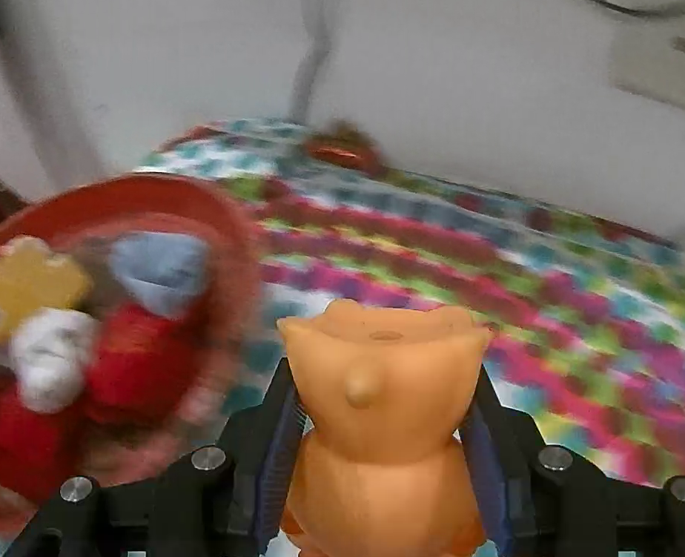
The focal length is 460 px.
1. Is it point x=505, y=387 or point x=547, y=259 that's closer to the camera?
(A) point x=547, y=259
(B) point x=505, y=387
B
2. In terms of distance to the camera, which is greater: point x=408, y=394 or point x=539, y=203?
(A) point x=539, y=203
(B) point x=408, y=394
A
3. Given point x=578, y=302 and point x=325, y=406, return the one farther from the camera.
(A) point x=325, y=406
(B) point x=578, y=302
B
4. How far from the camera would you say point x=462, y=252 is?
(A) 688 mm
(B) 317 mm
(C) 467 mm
B
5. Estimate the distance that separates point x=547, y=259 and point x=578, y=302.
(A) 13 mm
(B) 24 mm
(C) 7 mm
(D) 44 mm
D
